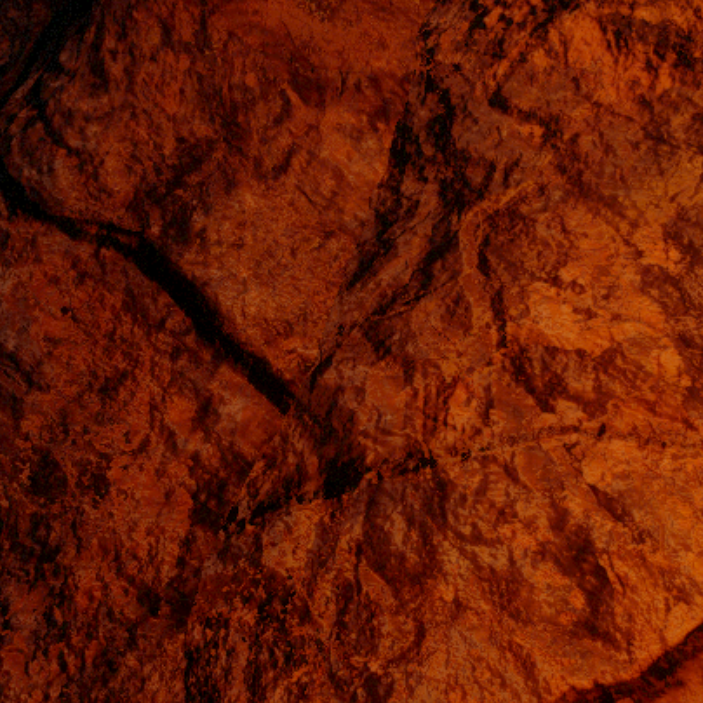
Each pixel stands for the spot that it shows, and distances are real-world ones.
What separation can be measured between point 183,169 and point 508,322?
831 mm

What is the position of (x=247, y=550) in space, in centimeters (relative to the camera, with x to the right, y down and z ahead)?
(-19, 36, 95)

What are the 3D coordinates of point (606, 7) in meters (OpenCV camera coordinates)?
(0.52, -0.70, 1.32)

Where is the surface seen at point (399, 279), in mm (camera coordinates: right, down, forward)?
(97, -147, 1246)

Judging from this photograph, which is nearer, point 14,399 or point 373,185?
point 14,399

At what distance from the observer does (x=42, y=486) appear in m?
1.05

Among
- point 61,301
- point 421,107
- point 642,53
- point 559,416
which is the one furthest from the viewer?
point 421,107

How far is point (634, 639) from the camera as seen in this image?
0.83 meters

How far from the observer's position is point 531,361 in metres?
1.06

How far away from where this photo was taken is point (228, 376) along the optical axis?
115 cm

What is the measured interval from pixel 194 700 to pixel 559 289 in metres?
0.99

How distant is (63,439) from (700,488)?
45.3 inches

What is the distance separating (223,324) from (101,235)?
1.18 feet

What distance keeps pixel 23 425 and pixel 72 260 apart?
0.38 metres

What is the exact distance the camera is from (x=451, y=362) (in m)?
1.08

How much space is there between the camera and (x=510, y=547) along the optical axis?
2.93 ft

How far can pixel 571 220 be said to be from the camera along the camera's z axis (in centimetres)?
121

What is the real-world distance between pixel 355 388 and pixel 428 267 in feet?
1.06

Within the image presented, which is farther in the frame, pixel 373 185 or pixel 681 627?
pixel 373 185

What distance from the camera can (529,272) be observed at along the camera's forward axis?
3.82ft

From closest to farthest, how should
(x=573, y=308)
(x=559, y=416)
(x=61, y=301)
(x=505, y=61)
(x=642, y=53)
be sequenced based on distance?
(x=559, y=416)
(x=573, y=308)
(x=61, y=301)
(x=642, y=53)
(x=505, y=61)

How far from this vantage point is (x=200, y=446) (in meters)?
1.08

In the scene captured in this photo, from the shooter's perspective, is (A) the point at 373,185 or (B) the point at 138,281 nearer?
(B) the point at 138,281
